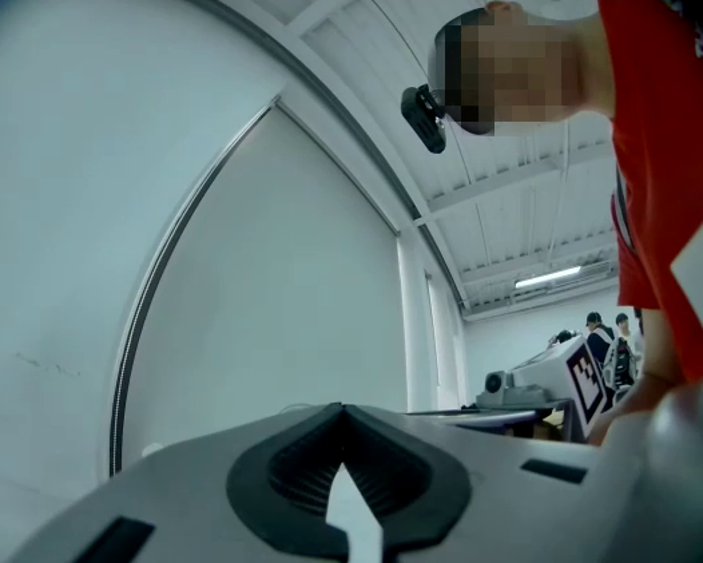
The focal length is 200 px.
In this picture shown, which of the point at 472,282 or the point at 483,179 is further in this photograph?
the point at 472,282

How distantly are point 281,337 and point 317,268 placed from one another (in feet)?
1.18

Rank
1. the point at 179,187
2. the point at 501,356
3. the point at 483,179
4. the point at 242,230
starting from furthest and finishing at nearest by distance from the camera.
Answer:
the point at 501,356 → the point at 483,179 → the point at 242,230 → the point at 179,187

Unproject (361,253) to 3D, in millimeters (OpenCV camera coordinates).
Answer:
(62, -174, 1249)

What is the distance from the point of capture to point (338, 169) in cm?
135.3

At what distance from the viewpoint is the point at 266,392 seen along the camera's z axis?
503mm

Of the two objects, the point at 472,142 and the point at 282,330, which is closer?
the point at 282,330

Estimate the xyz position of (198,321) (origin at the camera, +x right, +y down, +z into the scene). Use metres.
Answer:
(-0.380, 0.092, 0.417)

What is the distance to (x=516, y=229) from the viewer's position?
2194mm

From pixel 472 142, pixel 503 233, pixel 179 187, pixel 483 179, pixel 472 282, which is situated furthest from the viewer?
pixel 472 282

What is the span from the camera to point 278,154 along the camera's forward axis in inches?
34.03

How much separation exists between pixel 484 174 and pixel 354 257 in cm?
161.8

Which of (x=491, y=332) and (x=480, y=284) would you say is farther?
(x=491, y=332)

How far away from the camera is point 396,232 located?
1928mm

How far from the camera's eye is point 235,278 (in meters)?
0.54

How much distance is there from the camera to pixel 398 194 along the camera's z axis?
5.820ft

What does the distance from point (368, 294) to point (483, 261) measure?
252.5 cm

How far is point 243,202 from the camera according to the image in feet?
2.09

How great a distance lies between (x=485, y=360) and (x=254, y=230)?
457.2cm

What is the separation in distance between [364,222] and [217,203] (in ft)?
3.36

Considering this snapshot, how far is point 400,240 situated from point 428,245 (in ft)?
1.84

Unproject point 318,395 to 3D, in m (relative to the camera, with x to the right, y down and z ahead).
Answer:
(-0.118, 0.415, 0.660)

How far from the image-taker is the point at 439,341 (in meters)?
2.21
